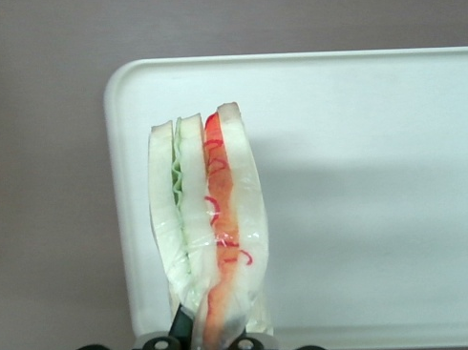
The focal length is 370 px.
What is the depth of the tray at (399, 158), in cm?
33.7
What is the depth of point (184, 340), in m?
0.125
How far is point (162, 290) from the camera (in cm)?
34.5
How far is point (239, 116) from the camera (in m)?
0.188
